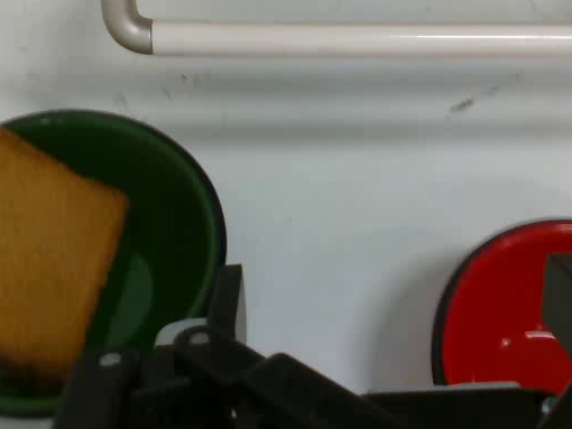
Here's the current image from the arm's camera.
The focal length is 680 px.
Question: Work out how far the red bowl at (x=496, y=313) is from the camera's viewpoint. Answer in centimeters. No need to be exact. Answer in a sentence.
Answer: The range from the camera to the red bowl at (x=496, y=313) is 36 cm.

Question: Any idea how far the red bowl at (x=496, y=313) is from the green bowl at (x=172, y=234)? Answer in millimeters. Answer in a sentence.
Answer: distance from the red bowl at (x=496, y=313) to the green bowl at (x=172, y=234) is roughly 175 mm

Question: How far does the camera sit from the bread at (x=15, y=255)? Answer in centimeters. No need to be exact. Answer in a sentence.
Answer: The bread at (x=15, y=255) is at a depth of 32 cm.

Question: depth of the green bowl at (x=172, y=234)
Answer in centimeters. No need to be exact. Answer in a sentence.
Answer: Looking through the camera, the green bowl at (x=172, y=234) is about 36 cm away.

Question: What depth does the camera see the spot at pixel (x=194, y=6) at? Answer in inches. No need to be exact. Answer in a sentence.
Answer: From the lens, the spot at pixel (x=194, y=6) is about 19 in away.

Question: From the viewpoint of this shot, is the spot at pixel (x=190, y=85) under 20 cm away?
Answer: no

